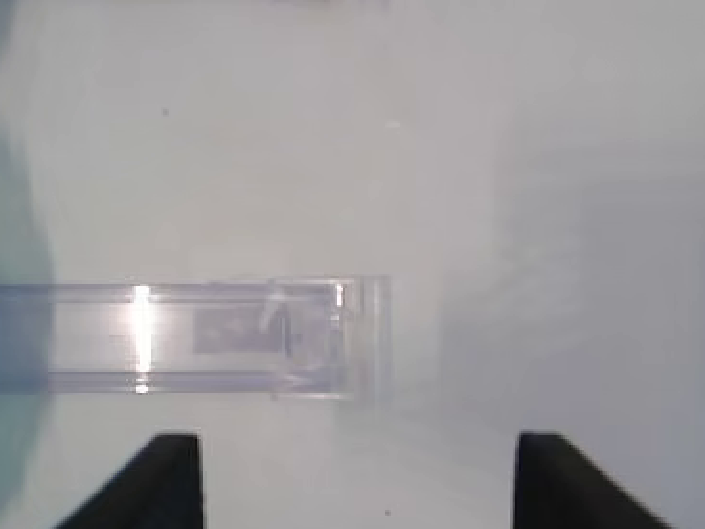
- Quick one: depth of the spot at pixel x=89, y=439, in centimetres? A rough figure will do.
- In camera coordinates, the spot at pixel x=89, y=439 has a depth of 30 centimetres.
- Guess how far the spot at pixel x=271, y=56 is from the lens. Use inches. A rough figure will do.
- In camera coordinates, the spot at pixel x=271, y=56 has a depth of 12 inches.
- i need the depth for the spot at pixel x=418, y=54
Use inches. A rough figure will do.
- From the lens, the spot at pixel x=418, y=54 is about 12 inches away.
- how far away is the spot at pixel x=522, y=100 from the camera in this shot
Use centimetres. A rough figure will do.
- Seen from the camera, the spot at pixel x=522, y=100 lies at a depth of 29 centimetres.
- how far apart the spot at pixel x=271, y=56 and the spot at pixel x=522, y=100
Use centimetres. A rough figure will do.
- Measured in 3D, the distance from the spot at pixel x=271, y=56 to the spot at pixel x=522, y=100 is 8 centimetres.
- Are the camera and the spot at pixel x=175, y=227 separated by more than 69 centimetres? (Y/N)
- N.
